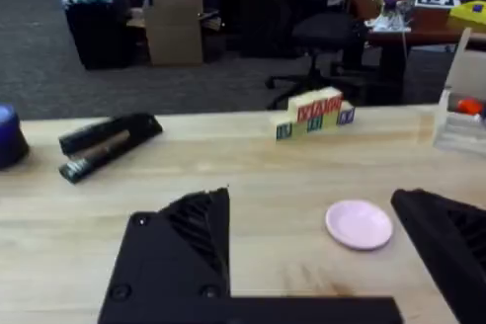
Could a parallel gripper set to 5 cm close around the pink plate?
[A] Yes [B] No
[B] No

